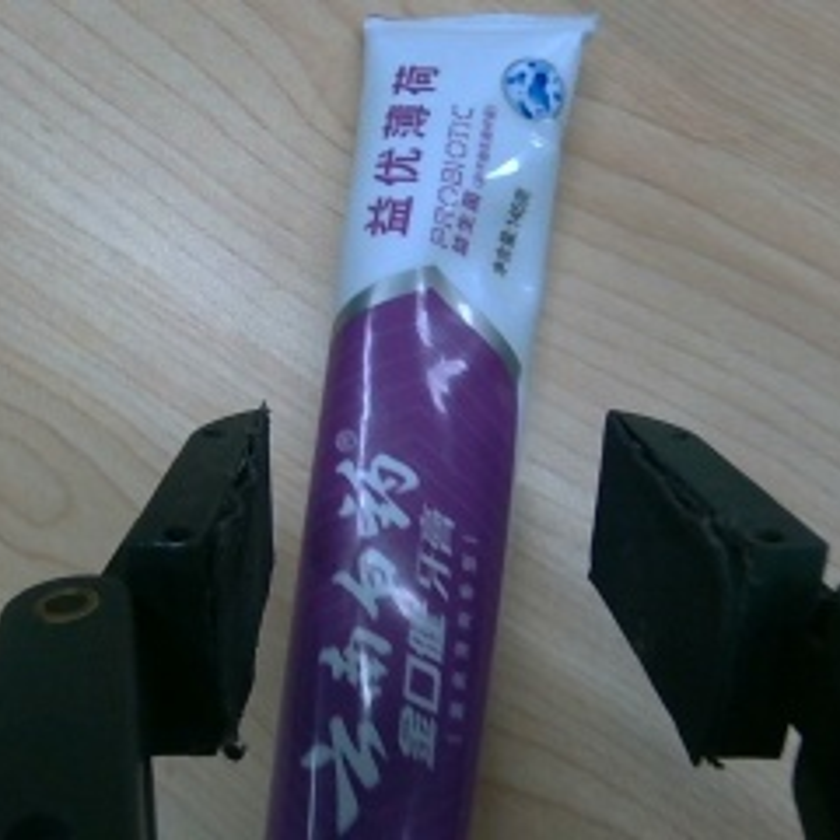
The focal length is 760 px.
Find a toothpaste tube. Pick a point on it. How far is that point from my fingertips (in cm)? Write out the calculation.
Where the fingertips would meet: at (429, 464), depth ≈ 11.2 cm
Toothpaste tube: at (470, 78), depth ≈ 14.1 cm
Forward = object depth − fingertip depth = 14.1 − 11.2 = 2.9 cm
Right of the fingertips ≈ 1.0 cm
Down from the fingertips ≈ -7.0 cm
Distance = √(forward² + right² + down²) = √(2.9² + 1.0² + (-7.0)²) = 7.6 cm
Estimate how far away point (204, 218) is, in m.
0.153
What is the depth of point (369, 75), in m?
0.148
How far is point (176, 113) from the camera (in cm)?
15.9
